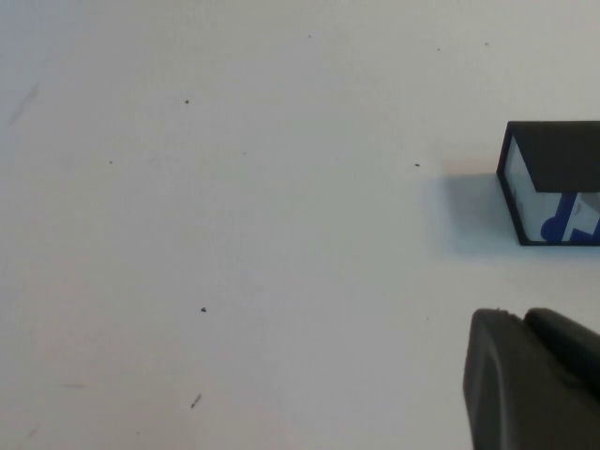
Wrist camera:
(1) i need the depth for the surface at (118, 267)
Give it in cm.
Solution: Around 34.8 cm.
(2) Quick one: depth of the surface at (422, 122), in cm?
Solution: Maybe 43.7 cm.
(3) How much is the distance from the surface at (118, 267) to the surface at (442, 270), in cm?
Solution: I'd say 19.3 cm.
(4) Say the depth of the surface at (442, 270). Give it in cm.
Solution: It's about 32.2 cm away.
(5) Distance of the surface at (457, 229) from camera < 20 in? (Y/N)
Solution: Y
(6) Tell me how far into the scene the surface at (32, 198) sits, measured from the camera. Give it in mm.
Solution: Approximately 407 mm.
